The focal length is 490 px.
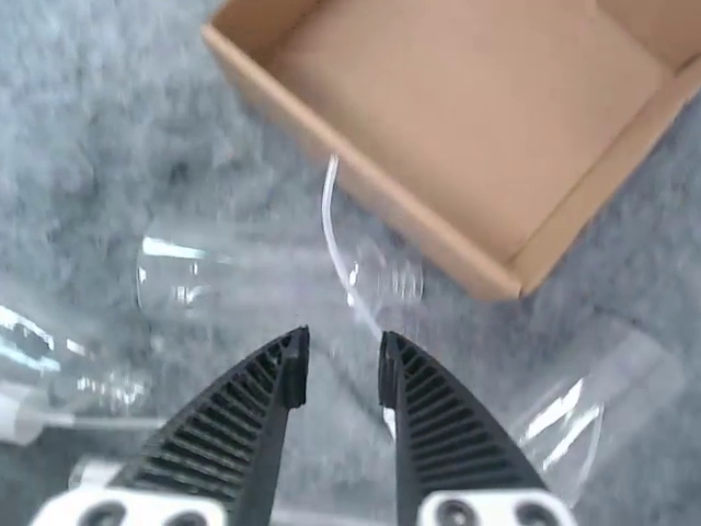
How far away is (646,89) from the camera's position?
23.6 cm

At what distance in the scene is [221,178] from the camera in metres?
0.232

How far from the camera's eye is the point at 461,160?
0.233 meters

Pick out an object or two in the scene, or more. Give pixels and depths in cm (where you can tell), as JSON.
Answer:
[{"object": "thin curved tube", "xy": [334, 249], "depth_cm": 22.8}, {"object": "uncapped clear bottle", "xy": [219, 279]}]

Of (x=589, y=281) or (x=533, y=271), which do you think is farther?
(x=589, y=281)

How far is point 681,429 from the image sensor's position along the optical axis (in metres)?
0.217

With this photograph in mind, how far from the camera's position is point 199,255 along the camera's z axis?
0.746 feet

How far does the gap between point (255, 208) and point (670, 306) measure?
0.637ft

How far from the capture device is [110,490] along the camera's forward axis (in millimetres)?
76

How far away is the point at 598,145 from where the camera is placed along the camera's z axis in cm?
23.3

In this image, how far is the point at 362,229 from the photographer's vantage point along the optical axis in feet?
0.752

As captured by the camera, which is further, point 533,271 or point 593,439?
point 593,439

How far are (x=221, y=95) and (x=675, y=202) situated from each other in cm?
21.9

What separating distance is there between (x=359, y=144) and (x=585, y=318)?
0.130 m

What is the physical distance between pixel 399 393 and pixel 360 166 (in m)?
0.096

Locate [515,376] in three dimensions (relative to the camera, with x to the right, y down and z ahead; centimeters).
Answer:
(6.8, 5.0, 21.9)

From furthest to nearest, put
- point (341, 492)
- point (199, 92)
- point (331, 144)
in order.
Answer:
point (199, 92) > point (341, 492) > point (331, 144)

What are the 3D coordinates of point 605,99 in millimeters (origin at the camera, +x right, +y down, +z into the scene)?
(116, -78, 236)
